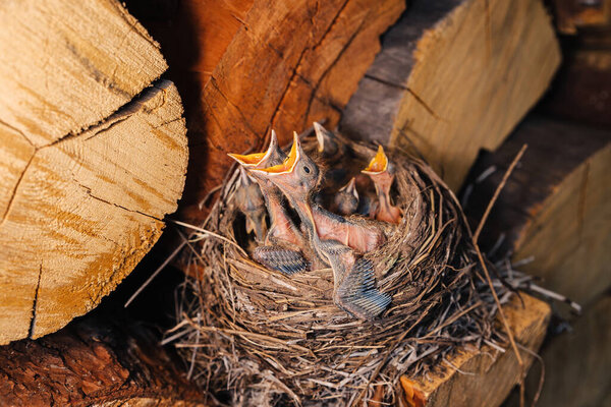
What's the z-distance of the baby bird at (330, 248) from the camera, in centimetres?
It's about 30.9 centimetres away.
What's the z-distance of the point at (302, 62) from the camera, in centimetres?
It's about 33.9 centimetres away.
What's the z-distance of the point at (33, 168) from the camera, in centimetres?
It's about 24.7 centimetres away.
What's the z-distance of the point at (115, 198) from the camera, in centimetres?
It's about 27.4 centimetres away.
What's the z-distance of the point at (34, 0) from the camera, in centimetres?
It's about 23.4 centimetres away.
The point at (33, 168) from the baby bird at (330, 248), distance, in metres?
It comes to 0.137 metres.
